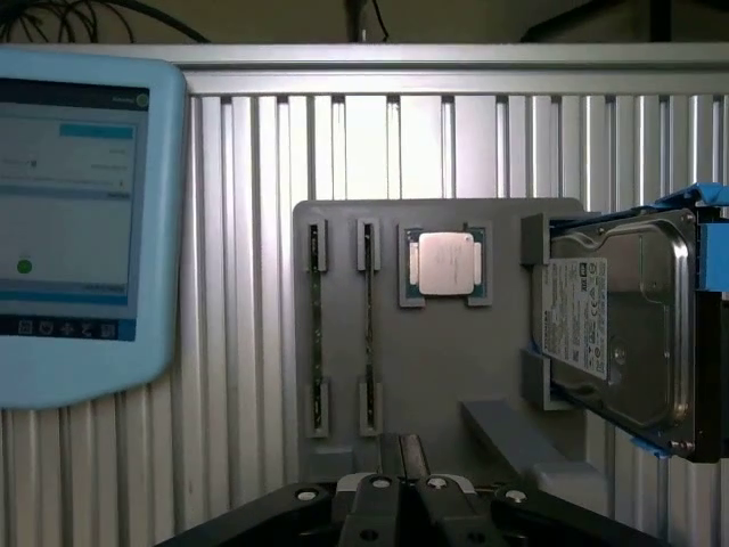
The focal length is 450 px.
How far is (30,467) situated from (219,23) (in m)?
1.13

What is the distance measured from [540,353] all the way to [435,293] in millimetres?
81

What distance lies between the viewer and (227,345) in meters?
0.33

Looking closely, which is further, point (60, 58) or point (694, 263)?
point (60, 58)

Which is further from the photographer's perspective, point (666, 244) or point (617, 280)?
point (617, 280)

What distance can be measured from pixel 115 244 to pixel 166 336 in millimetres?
68

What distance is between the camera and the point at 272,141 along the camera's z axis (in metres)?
0.32

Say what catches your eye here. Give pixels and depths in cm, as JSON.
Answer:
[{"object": "hard drive", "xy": [621, 331], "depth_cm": 21.0}, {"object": "blue-framed tablet", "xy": [68, 228], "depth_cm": 28.8}, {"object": "tray", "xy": [456, 376], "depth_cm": 32.0}, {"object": "CPU chip", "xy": [445, 266], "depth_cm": 30.4}, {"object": "worktop", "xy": [251, 228], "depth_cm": 32.3}]

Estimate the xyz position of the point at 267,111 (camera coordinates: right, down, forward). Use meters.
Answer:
(-0.069, -0.121, 0.322)

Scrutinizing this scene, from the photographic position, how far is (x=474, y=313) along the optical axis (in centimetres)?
31.8

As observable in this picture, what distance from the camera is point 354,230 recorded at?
0.32 m

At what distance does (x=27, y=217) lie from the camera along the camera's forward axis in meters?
0.29

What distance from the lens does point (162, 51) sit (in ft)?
1.03

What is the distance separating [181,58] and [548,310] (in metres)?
0.31

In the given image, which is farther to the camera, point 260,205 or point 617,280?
point 260,205

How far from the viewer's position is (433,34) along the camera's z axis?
115.3 centimetres

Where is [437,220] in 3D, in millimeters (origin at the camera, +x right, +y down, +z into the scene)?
(53, -41, 317)

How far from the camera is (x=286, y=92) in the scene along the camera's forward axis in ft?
1.05
